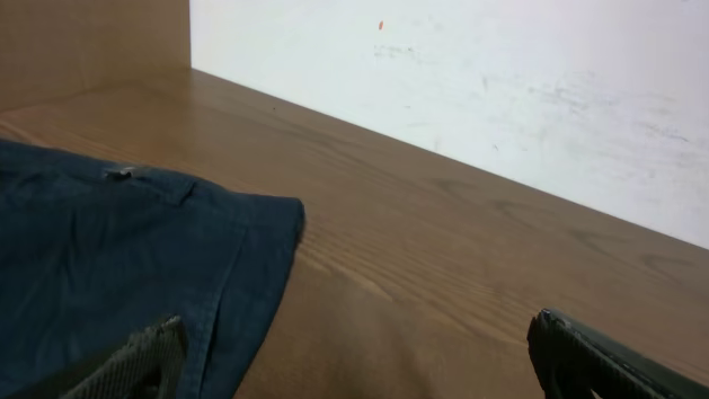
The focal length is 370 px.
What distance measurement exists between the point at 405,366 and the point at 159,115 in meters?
0.481

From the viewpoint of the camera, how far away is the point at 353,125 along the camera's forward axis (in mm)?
646

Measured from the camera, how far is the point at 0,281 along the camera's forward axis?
0.818 feet

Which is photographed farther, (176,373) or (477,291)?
(477,291)

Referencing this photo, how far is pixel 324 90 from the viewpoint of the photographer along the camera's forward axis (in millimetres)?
647

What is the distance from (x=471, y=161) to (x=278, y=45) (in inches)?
15.26

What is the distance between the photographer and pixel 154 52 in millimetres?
639

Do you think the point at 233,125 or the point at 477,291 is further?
the point at 233,125

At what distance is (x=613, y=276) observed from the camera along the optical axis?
43.1 cm

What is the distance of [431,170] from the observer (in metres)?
0.565

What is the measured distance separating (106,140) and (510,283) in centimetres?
50.2

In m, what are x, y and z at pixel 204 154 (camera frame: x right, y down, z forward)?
(-0.192, -0.057, 0.470)

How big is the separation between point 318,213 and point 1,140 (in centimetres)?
34.2

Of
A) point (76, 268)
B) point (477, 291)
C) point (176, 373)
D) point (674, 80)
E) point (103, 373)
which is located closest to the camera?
point (103, 373)

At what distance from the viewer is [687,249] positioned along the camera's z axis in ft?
1.722

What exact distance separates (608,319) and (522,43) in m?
0.370

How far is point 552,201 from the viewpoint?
56.2cm

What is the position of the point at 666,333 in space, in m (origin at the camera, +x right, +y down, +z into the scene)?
(0.321, 0.138, 0.368)

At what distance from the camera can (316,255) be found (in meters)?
0.360

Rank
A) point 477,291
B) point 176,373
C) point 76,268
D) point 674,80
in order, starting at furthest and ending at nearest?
point 674,80
point 477,291
point 76,268
point 176,373

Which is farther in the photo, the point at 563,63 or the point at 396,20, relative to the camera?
the point at 396,20

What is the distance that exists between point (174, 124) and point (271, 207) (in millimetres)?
258

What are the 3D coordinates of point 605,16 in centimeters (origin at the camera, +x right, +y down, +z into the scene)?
(32.2, -23.4, 46.0)
